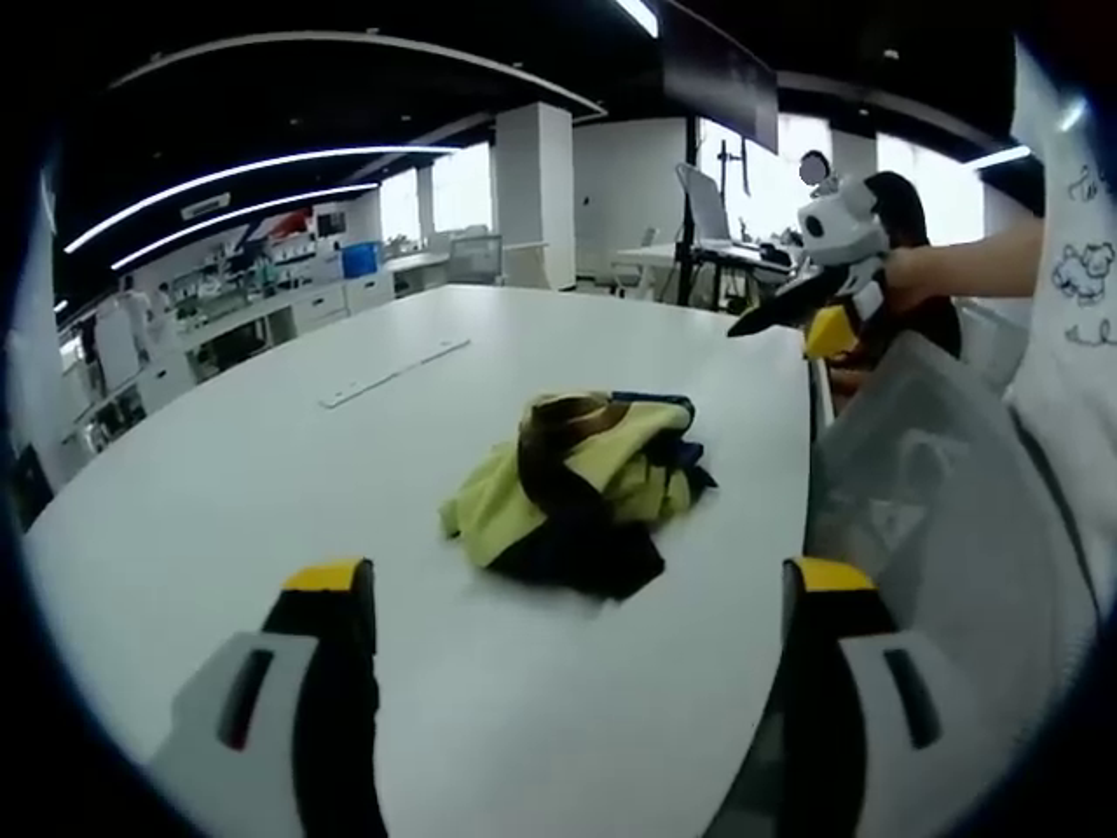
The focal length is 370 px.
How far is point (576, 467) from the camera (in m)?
0.239
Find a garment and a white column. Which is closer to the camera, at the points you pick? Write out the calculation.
Garment: at (561, 505), depth ≈ 22.0 cm
White column: at (533, 173), depth ≈ 373.3 cm
Compare the depths: 22.0 < 373.3
Closer to the camera: garment
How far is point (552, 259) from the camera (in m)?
4.287
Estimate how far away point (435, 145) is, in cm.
445.0
